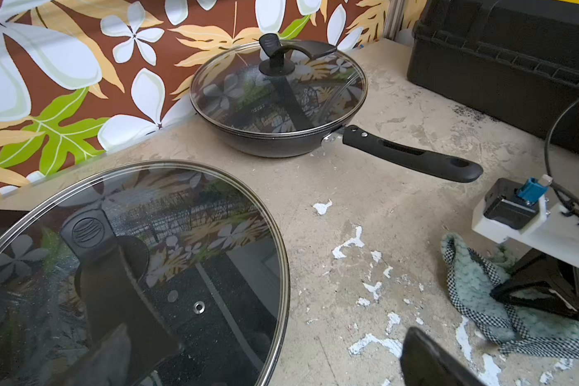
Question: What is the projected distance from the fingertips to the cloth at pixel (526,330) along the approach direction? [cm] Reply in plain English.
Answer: Projected onto the approach axis, the distance from the fingertips to the cloth at pixel (526,330) comes to 13.0cm.

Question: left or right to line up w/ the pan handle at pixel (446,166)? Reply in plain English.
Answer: Relative to the end effector, the pan handle at pixel (446,166) falls on the right.

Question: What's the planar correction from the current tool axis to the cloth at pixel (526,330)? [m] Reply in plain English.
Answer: The in-plane displacement from the gripper axis to the cloth at pixel (526,330) amounts to 0.266m to the right and 0.164m down.

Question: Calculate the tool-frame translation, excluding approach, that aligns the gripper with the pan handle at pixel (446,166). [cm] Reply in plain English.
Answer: In the gripper's frame, pointing the fingers straight at the pan handle at pixel (446,166) calls for a shift of 18.7cm to the right and 2.6cm down.

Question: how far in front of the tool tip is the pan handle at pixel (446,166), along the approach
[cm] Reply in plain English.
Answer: Along the gripper's pointing direction, the pan handle at pixel (446,166) lies ahead of the fingertips by 20.8cm.

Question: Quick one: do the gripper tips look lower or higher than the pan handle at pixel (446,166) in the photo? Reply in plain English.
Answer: In the photo, the gripper tips appear lower than the pan handle at pixel (446,166).

